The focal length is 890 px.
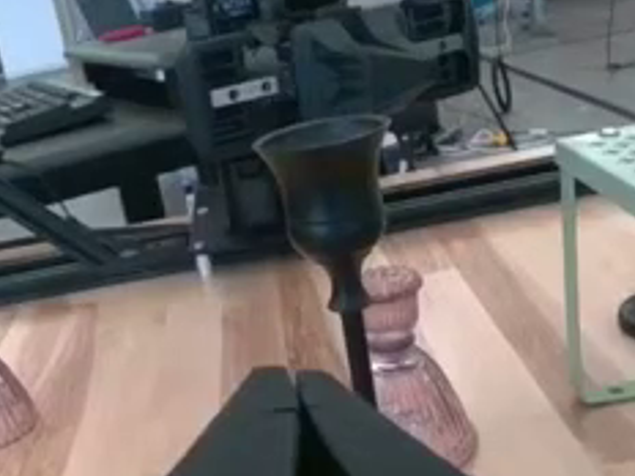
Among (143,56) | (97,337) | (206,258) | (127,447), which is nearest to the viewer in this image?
(127,447)

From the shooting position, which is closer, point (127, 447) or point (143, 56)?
point (127, 447)

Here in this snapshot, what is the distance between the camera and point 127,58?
1.166 m

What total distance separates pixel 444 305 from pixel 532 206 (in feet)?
0.651

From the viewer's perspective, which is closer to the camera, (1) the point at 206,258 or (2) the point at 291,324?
(2) the point at 291,324

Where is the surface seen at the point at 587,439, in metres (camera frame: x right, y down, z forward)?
(0.125, 0.095, 0.436)

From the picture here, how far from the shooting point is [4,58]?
4.101 meters

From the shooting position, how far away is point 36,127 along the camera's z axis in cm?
112.5

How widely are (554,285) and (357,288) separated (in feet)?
1.364

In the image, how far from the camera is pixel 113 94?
1.254 metres

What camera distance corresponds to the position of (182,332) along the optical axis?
2.077 feet

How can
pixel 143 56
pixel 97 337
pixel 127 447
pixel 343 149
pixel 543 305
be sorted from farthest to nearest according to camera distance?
pixel 143 56 > pixel 97 337 > pixel 543 305 > pixel 127 447 > pixel 343 149

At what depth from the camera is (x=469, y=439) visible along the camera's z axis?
1.438 feet

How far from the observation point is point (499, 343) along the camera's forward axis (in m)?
0.545

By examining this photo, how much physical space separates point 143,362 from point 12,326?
167 millimetres

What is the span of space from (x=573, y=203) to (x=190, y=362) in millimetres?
274

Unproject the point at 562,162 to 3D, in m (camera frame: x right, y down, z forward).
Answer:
(0.111, -0.034, 0.426)

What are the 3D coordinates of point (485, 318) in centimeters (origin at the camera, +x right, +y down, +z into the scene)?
(10.4, 5.1, 57.6)

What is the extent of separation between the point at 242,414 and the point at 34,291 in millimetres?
712

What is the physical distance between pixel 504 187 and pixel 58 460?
1.494ft

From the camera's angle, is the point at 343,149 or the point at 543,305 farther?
the point at 543,305

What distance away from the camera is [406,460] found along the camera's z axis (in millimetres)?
81

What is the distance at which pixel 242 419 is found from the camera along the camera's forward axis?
3.48 inches
